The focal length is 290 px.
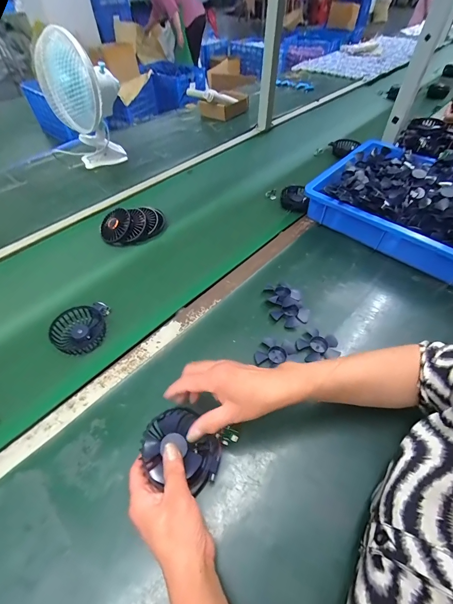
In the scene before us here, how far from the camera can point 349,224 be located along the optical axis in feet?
2.141

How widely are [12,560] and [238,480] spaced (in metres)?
0.265

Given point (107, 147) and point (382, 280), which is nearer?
point (382, 280)

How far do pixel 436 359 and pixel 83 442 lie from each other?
0.474m

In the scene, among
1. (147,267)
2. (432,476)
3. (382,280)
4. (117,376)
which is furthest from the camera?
(147,267)

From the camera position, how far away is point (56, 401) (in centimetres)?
56.3

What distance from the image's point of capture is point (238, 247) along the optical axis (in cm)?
72.1

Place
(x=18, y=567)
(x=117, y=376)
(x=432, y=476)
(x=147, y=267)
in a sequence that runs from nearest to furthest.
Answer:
(x=432, y=476), (x=18, y=567), (x=117, y=376), (x=147, y=267)

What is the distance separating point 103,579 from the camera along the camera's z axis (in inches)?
12.67

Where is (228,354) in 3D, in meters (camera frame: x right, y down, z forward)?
(0.003, 0.088, 0.491)

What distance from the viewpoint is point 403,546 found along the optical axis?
0.240 metres

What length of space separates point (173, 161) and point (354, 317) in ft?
2.486

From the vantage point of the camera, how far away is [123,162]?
3.119 ft

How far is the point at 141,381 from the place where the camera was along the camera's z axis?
0.457m

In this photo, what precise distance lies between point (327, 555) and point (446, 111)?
1293 millimetres

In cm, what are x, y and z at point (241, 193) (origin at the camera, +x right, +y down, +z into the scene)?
(4.2, -29.9, 80.6)

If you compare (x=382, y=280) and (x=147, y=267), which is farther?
(x=147, y=267)

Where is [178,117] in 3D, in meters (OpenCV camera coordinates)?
(-0.195, -0.753, 1.199)

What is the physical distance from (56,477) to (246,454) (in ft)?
0.815

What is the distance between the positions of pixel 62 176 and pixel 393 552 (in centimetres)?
109.8

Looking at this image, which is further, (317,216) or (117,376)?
(317,216)

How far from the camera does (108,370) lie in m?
0.478

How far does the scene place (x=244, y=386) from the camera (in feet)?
1.093
